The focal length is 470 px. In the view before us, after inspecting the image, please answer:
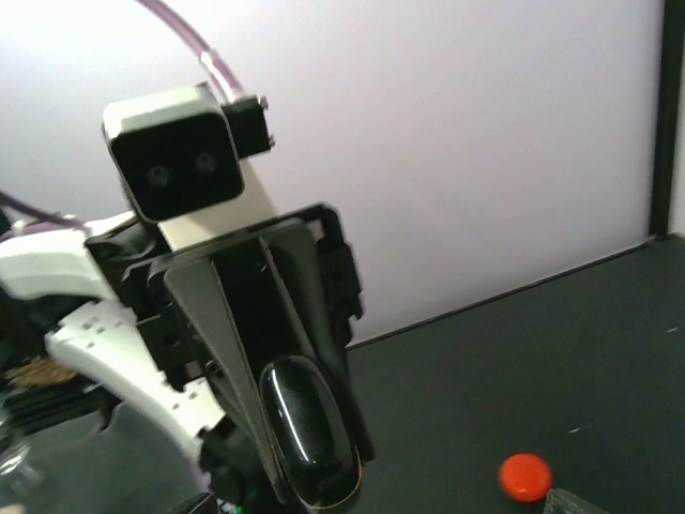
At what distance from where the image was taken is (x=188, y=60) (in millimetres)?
599

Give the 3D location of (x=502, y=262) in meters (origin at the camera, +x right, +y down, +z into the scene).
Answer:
(0.289, 0.011, 0.819)

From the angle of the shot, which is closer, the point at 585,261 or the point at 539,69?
the point at 539,69

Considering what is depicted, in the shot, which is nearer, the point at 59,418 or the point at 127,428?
the point at 127,428

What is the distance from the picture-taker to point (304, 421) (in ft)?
0.466

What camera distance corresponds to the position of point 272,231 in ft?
0.653

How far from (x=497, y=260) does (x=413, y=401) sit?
1.082 feet

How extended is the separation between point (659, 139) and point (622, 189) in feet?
0.324

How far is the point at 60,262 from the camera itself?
39.8 cm

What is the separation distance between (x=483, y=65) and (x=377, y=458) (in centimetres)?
56.0

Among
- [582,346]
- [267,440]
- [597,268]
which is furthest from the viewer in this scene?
[597,268]

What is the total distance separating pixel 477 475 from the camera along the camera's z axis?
1.625ft

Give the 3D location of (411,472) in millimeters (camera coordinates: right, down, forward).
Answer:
(79, 246, 521)

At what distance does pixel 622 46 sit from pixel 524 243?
34.5cm

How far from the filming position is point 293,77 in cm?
63.0

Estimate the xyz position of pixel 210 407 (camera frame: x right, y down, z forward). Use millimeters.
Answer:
(-122, 139, 435)

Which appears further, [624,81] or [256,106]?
[624,81]

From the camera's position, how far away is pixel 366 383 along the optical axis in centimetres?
66.6

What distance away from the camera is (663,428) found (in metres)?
0.481

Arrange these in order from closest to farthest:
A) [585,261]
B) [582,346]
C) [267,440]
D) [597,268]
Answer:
1. [267,440]
2. [582,346]
3. [597,268]
4. [585,261]

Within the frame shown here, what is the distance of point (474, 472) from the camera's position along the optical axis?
0.499 meters

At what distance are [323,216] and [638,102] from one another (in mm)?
757

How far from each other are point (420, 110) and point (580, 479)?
0.513 meters
